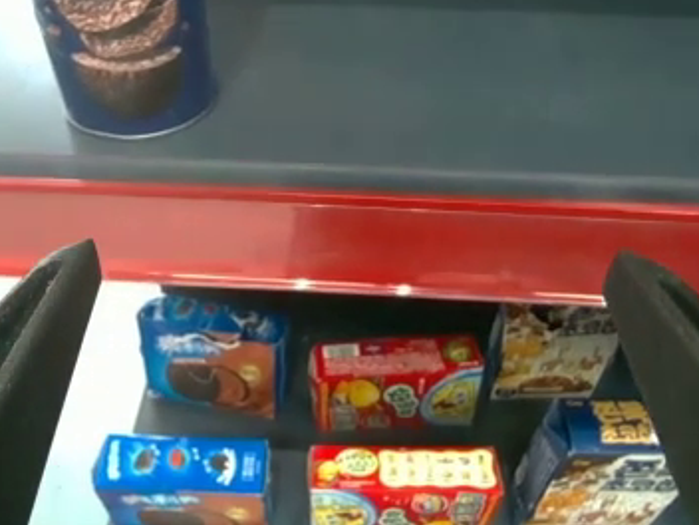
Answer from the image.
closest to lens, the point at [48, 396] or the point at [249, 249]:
the point at [48, 396]
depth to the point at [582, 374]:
0.607 metres
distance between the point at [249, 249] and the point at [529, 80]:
0.145 metres
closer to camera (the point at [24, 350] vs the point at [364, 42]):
the point at [24, 350]
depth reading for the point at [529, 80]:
0.293 metres
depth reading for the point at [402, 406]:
0.578 metres
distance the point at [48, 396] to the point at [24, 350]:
0.011 metres
